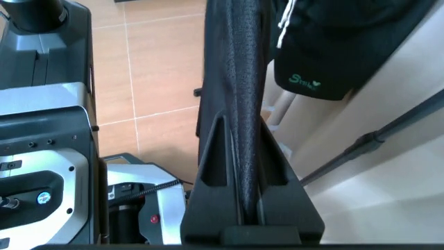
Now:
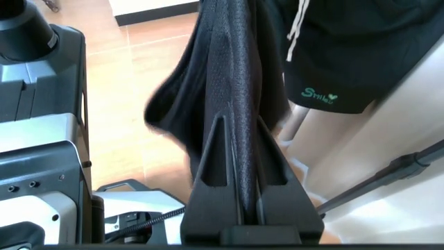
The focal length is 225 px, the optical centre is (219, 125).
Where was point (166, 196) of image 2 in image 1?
[159, 169]
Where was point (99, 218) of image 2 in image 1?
[103, 176]
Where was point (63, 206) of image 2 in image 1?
[77, 160]
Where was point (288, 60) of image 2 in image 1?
[278, 47]
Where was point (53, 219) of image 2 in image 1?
[70, 169]
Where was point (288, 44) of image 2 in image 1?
[279, 32]
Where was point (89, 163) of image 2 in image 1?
[97, 128]
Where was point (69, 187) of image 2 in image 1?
[81, 145]
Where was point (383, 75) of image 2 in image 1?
[360, 65]
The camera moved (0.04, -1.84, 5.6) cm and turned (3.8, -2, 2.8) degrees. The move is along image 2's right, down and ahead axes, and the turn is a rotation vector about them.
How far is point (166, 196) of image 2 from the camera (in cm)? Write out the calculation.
Same point in image 1: (159, 169)
Lens distortion: small
Without the rotation = (159, 169) rotated by (-3.8, 2, -2.8) degrees = (169, 187)
Disparity in y = 187 - 196 = -9 px, too small to triangulate
Depth by eye ≈ 90.9 cm
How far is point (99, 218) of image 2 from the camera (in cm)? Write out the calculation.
Same point in image 1: (103, 176)
Lens distortion: small
Without the rotation = (103, 176) rotated by (-3.8, 2, -2.8) degrees = (114, 196)
Disparity in y = 196 - 218 = -22 px
Pixels from centre = 196 - 125 = 71 px
Depth = (focal length × move down - pixels from centre × move ahead) / disparity = (225 × (-1.84) - 71 × 5.6) / (-22) = (-414 - 397.6) / (-22) = -811.6 / (-22) = 36.9 cm
